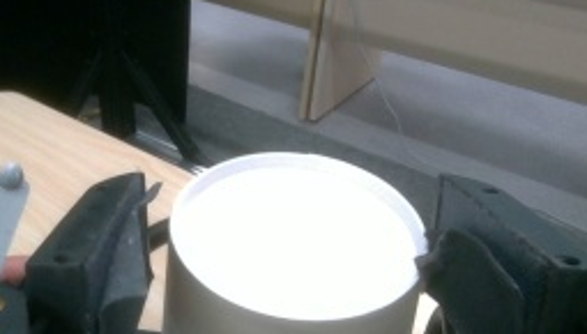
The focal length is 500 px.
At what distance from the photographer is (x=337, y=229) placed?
98 millimetres

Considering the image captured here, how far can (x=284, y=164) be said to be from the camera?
123 millimetres

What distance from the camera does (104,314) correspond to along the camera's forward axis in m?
0.07

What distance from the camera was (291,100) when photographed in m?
1.98

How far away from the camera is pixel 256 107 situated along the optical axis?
1898 mm

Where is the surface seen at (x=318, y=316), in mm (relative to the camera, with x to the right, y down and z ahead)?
(4, 23, 78)

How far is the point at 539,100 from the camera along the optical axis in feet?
7.23

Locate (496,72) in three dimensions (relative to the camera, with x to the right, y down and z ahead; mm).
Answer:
(576, -271, 1501)

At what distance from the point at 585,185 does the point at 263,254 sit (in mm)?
1847

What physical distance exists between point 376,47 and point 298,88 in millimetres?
479

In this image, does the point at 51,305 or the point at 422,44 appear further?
the point at 422,44

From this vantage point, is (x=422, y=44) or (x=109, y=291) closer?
(x=109, y=291)

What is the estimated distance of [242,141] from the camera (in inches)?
66.15

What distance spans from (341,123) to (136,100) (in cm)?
75.4

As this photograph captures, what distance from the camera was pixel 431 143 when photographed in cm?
180.3

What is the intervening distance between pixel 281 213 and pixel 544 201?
166.8 centimetres

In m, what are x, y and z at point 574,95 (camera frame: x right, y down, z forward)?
(0.748, -0.191, 1.420)

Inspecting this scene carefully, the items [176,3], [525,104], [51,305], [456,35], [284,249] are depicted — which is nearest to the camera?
[51,305]

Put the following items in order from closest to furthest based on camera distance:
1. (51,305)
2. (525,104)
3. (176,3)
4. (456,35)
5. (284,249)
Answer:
(51,305) → (284,249) → (176,3) → (456,35) → (525,104)

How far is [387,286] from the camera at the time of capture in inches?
3.40

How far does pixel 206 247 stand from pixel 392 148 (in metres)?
1.70

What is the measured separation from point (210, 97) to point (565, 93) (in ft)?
3.81

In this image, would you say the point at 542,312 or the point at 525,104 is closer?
the point at 542,312
